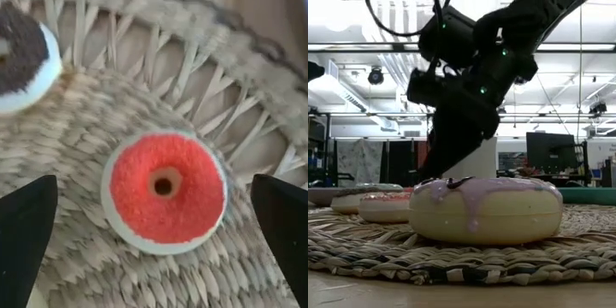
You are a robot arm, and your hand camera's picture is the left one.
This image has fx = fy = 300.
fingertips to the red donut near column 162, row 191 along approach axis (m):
0.006
